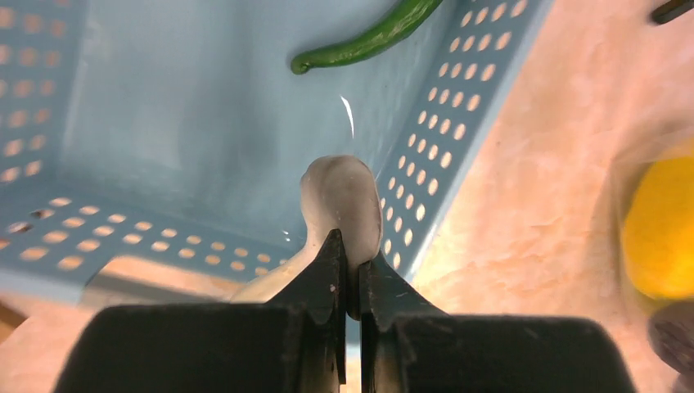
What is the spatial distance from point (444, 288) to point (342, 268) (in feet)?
0.695

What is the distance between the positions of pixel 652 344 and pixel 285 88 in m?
0.310

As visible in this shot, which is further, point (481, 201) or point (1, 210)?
point (481, 201)

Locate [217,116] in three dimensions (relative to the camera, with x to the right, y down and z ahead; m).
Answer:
(-0.082, -0.049, 0.215)

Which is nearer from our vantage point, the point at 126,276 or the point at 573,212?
the point at 126,276

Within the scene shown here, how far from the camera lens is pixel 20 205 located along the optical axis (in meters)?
0.176

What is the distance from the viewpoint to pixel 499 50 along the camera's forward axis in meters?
0.168

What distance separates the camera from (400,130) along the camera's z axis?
0.780ft

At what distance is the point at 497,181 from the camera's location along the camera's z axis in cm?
26.6

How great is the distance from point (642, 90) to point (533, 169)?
0.322ft

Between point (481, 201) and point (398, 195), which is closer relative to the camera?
point (398, 195)

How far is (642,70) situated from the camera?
255 mm

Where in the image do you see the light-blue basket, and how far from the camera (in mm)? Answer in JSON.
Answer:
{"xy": [458, 132], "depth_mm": 177}

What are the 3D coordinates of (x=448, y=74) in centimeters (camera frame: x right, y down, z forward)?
(5.5, -7.1, 20.3)

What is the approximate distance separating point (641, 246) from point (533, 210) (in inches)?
3.09

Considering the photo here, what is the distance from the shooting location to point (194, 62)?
0.666ft

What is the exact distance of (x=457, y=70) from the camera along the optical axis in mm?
199

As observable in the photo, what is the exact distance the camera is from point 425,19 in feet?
0.648
